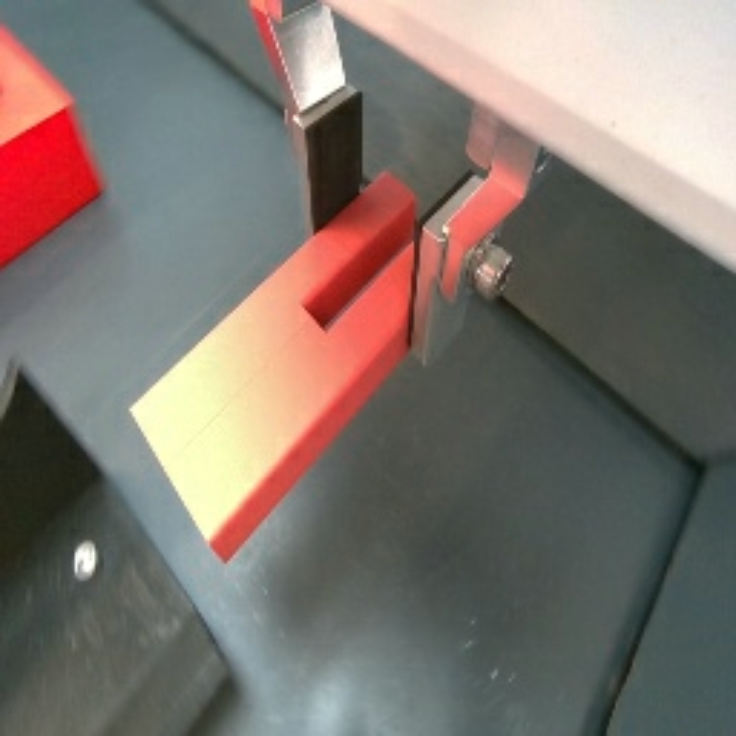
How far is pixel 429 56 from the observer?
0.079 meters

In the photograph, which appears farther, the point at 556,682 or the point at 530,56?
the point at 556,682

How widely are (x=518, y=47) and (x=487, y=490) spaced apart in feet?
0.602

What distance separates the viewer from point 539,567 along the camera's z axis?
0.210 meters

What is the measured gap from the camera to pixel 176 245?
0.937ft

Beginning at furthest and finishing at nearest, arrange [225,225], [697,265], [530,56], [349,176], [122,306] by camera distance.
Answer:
[225,225] → [122,306] → [697,265] → [349,176] → [530,56]

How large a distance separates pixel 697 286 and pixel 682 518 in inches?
3.45

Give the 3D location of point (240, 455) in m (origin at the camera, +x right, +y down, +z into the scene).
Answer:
(-0.031, 0.017, 0.117)

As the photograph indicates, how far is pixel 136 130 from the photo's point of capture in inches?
13.03

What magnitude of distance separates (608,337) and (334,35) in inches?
7.54

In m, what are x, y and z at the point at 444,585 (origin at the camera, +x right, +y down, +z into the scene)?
(0.039, 0.075, 0.206)

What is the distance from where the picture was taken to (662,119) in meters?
0.057

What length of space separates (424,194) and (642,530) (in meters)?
0.187

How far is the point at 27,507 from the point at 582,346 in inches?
10.85

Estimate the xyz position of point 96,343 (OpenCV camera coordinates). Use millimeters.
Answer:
(-149, -10, 252)

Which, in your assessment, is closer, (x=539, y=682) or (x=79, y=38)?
(x=539, y=682)

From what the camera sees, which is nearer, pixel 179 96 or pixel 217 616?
pixel 217 616

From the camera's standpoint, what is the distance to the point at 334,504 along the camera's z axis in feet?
0.720

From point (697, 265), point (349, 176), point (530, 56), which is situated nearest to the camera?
point (530, 56)

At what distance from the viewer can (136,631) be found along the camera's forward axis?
186 mm

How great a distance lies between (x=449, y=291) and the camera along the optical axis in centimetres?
11.6

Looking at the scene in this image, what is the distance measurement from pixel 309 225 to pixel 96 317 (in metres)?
0.175

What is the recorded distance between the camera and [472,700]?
187 millimetres
